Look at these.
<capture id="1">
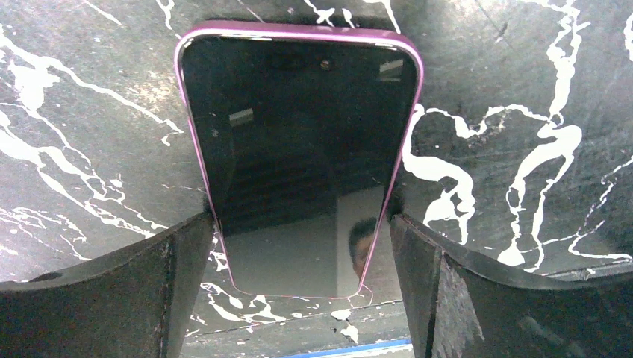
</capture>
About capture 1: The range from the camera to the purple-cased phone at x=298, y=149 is 4.5 in.
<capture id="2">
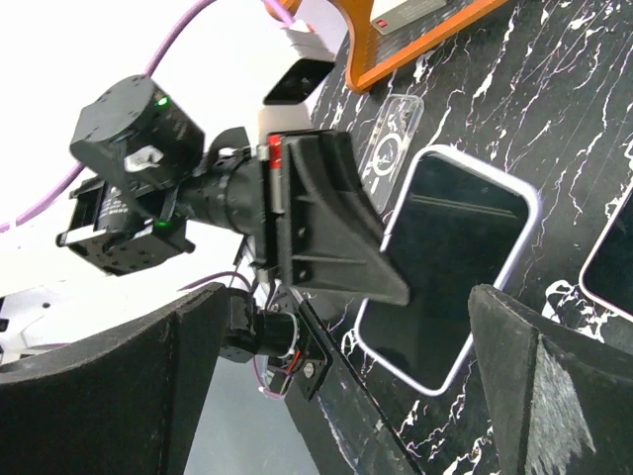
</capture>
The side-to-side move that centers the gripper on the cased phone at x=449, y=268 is 2.1 in right.
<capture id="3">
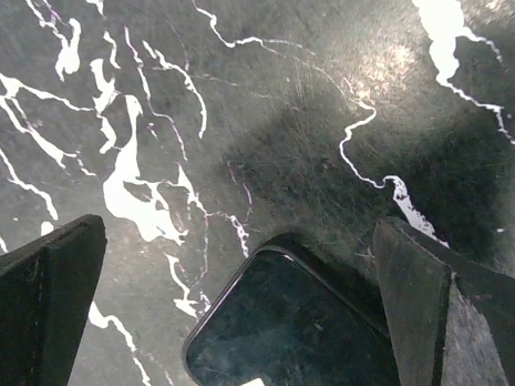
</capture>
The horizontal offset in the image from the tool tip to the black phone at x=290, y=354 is 0.7 in right.
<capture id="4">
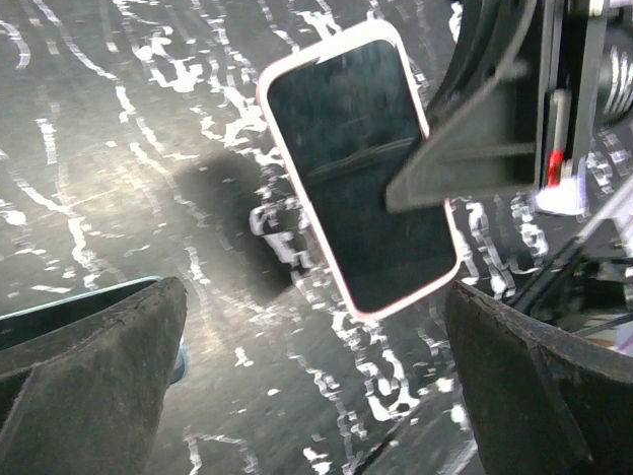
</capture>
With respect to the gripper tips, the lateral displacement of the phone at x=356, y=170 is 0.8 in right.
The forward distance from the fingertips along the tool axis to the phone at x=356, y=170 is 3.4 in.
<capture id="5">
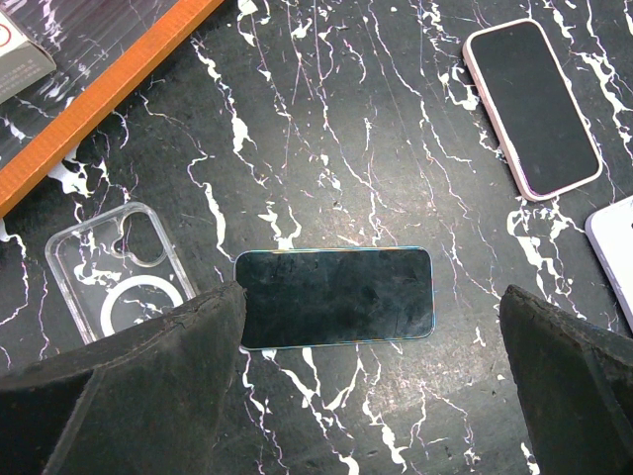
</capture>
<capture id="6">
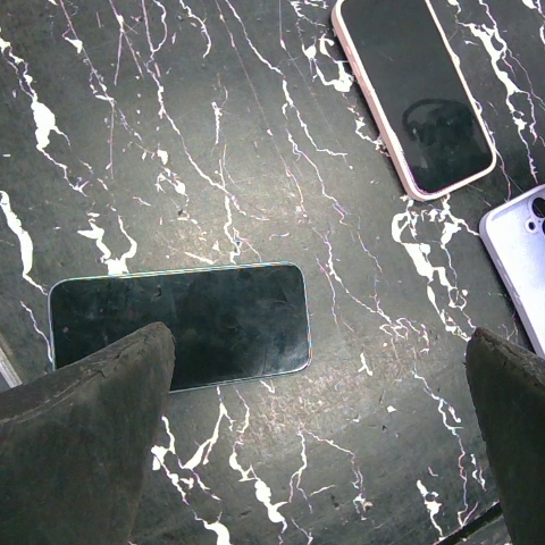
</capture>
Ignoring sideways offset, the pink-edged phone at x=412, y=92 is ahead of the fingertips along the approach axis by 9.2 in.
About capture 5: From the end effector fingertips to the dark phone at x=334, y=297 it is 6.7 in.
